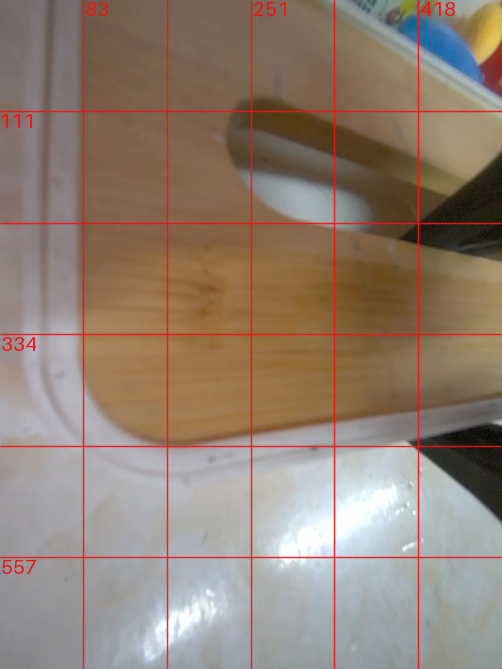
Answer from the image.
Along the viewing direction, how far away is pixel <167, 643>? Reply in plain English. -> I'd say 8.4 centimeters.
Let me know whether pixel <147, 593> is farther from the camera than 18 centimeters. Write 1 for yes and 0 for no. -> 0
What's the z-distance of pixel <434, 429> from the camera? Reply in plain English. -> Maybe 6.7 centimeters.
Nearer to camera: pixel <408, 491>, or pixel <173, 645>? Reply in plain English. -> Pixel <173, 645> is nearer.
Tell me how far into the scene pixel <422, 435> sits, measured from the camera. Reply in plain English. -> Its depth is about 6.6 centimeters.
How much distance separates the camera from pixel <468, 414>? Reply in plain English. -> 7.1 centimeters, roughly.
